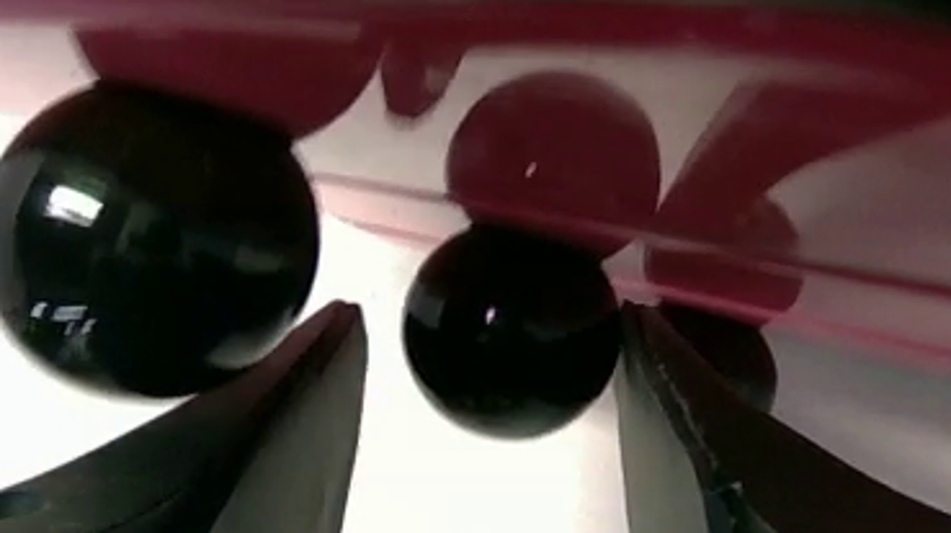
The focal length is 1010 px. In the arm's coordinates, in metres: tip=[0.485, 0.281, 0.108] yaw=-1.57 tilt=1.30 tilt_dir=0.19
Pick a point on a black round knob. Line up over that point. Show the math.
Black round knob: at (150, 222)
Where the gripper would land: (489, 330)
Gap right in the image ~ 0.017 m (measured in the arm's xy plane; from this camera angle, the point appears left of the landing spot)
Gap up in the image ~ -0.008 m (measured in the arm's xy plane; from this camera angle, the point appears above the landing spot)
Image right, in the arm's axes = (cos(yaw), sin(yaw)) = (cos(-1.57), sin(-1.57)) = (0.001, -1.000)
Image up, in the arm's axes = (-sin(yaw), cos(yaw)) = (1.000, 0.001)
Move = gap right * image right + gap up * image up = 0.017 * (0.001, -1.000) + (-0.008) * (1.000, 0.001) = (-0.008, -0.017) m
Target = tip + move = (0.485, 0.281) + (-0.008, -0.017) = (0.477, 0.264) m
Length of the move = sqrt((-0.008)**2 + (-0.017)**2) = 0.019 m
Lined up before the move (within 0.02 m)? 0.019 < 0.02, so yes
